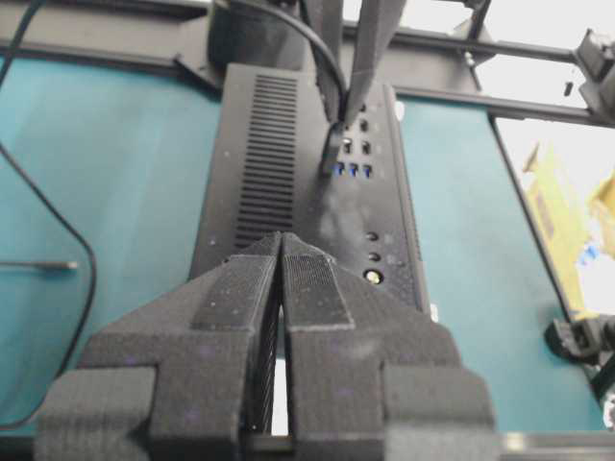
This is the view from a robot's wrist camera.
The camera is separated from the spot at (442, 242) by 63.6cm.
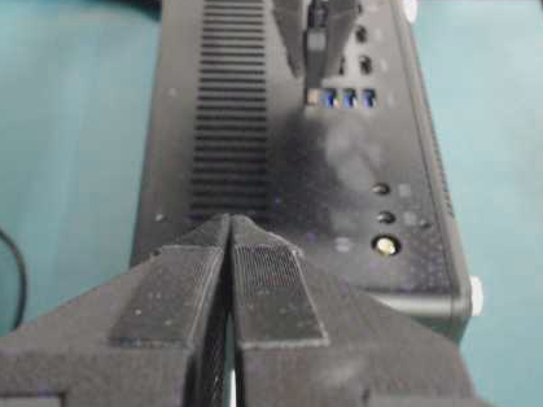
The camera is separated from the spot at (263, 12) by 40.6cm.
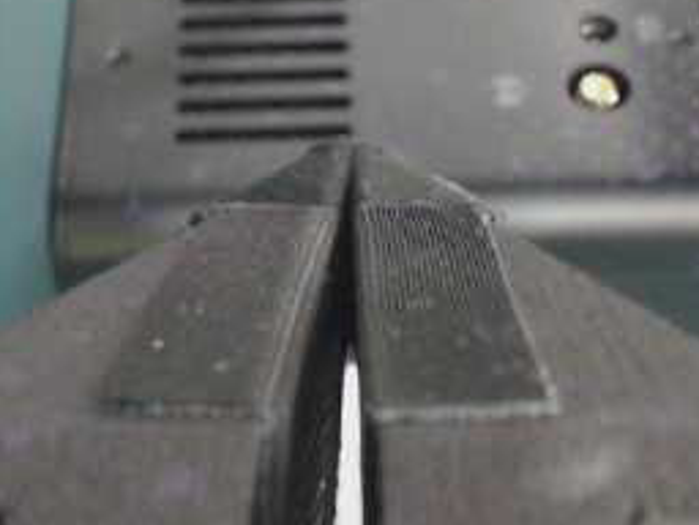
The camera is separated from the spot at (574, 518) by 8.1cm.
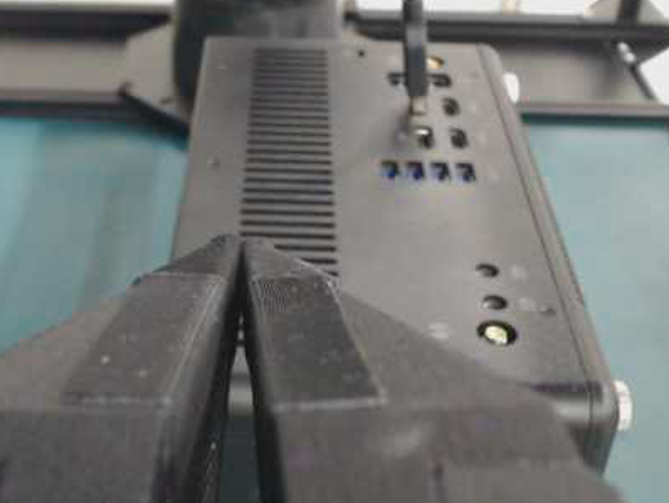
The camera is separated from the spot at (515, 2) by 124.6cm.
